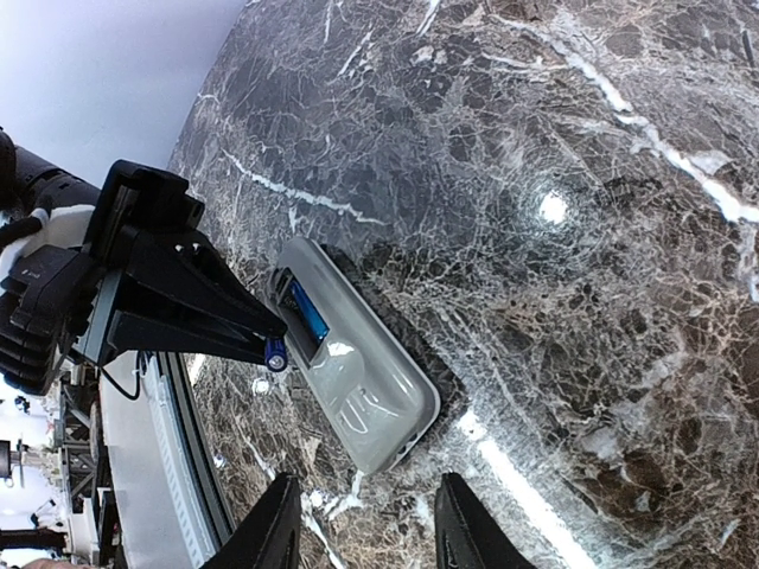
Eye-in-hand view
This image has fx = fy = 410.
Question: How far forward along the tool axis does the blue battery at pixel (317, 326) sit relative to the gripper's fingertips?
Answer: Approximately 9.9 centimeters.

Question: How far left/right must the TCP travel to sit in line with the blue battery at pixel (317, 326)?
Answer: 2.4 centimeters left, roughly.

